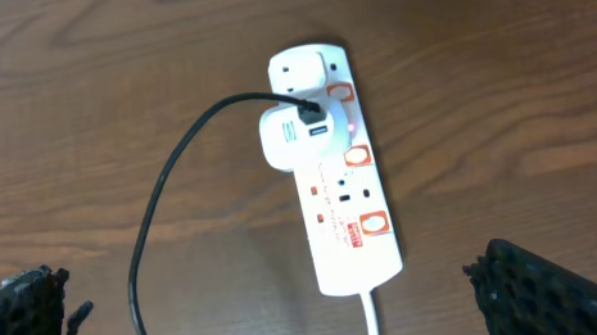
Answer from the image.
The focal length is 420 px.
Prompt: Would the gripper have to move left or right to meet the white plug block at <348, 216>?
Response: right

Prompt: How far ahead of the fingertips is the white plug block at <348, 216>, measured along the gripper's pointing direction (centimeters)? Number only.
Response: 20.1

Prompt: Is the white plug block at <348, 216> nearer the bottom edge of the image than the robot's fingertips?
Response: no

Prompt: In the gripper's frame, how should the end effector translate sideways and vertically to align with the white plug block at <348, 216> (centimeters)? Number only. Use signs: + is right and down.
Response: [7.3, 12.1]

